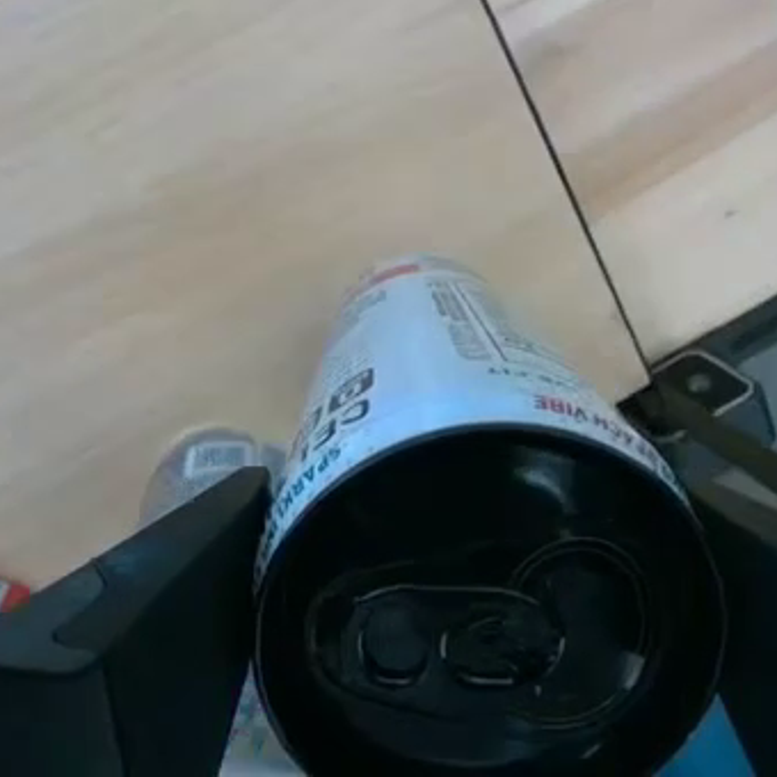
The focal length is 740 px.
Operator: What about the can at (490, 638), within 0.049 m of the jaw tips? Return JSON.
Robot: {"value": true}
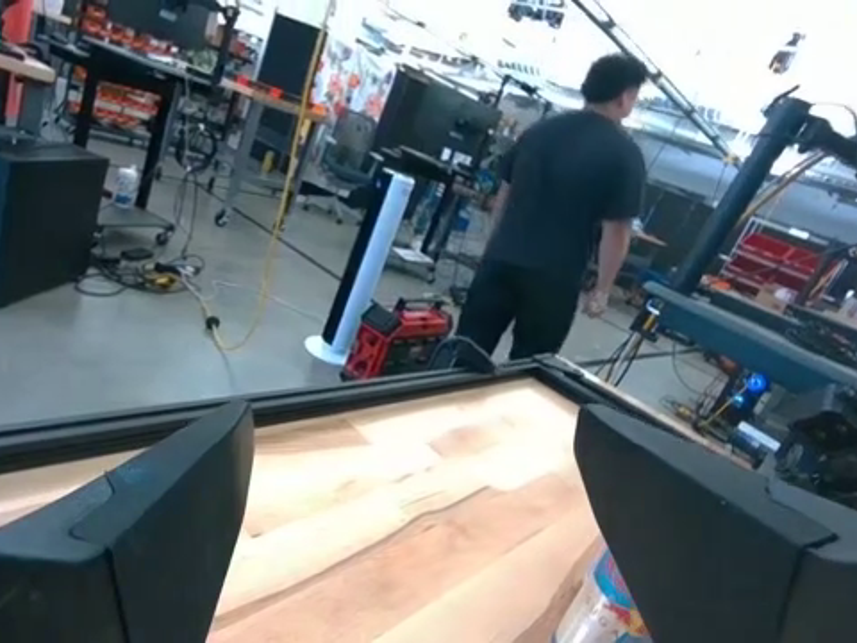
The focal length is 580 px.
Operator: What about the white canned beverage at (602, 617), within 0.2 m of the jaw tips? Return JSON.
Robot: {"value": false}
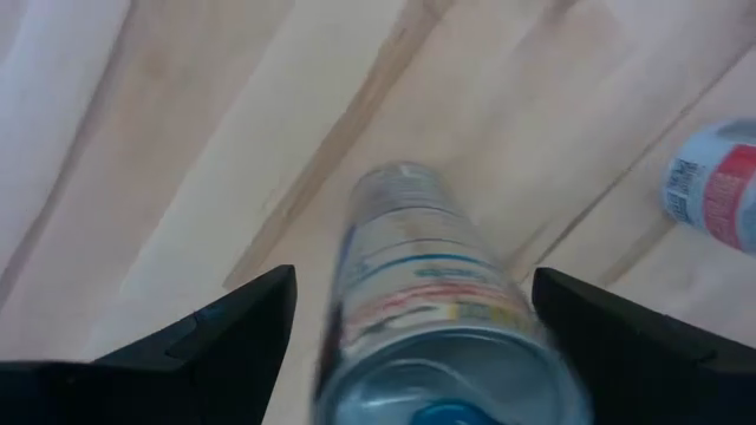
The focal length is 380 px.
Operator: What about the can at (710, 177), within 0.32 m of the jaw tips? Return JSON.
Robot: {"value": true}
